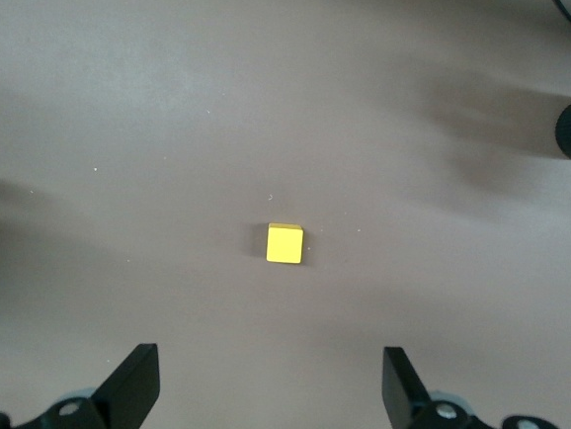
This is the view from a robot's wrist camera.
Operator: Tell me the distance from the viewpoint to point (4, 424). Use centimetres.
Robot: about 12.9 cm
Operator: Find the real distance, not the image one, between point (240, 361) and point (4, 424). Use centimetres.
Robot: about 52.3 cm
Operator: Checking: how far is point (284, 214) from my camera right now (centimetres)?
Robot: about 59.2 cm
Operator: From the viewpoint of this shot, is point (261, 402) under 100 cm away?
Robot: yes
